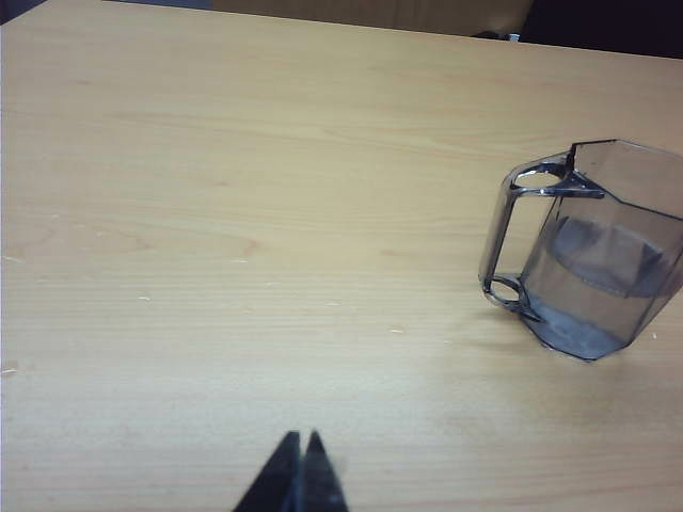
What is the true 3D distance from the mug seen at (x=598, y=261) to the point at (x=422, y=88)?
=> 45.2 centimeters
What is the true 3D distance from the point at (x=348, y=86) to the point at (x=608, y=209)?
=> 44.4 centimeters
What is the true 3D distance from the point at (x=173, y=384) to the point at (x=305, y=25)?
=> 73.0 centimeters
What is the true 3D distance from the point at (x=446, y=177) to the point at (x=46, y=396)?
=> 34.8 centimeters
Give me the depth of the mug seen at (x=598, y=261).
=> 24.3 centimeters
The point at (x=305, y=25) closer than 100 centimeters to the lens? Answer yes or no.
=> yes
